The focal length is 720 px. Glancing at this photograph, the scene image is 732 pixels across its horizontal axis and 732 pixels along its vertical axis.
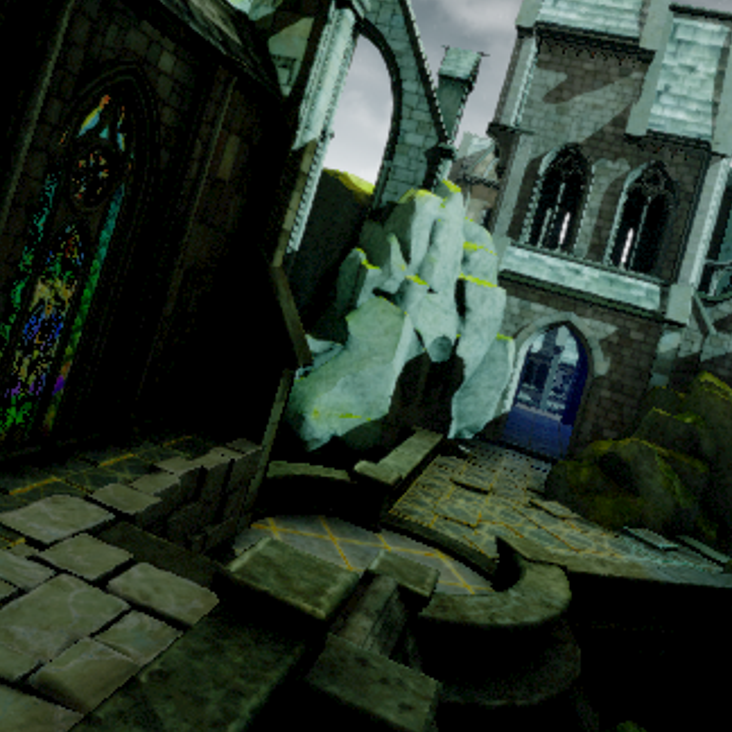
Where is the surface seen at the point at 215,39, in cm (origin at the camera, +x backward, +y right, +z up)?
(-976, -217, 471)

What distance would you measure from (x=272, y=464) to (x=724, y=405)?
52.9ft

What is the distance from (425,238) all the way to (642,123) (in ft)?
35.2

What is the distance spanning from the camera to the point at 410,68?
909 inches

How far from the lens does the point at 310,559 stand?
6466mm

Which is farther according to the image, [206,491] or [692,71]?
[692,71]

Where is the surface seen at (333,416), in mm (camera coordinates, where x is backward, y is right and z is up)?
(-21167, -923, -1289)

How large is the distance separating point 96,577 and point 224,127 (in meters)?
6.74

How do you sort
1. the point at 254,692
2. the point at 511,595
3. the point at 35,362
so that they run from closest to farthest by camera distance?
the point at 254,692
the point at 35,362
the point at 511,595

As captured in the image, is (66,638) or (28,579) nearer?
(66,638)

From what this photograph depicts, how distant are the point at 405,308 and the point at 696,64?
54.0 feet

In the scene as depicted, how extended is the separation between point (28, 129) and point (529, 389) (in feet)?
154

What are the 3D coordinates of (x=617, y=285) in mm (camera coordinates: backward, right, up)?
(-26668, 9353, 3092)

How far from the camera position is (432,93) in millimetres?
22922

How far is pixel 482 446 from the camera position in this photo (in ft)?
87.7

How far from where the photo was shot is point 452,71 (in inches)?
905

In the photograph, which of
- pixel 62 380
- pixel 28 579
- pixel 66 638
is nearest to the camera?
pixel 66 638

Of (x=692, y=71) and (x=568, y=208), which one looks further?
(x=568, y=208)

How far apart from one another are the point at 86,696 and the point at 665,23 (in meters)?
31.0

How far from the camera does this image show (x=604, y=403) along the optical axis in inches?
1060

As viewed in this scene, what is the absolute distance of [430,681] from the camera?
6.57 meters

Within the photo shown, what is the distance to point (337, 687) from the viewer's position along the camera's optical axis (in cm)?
606

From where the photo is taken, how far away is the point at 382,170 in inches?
929
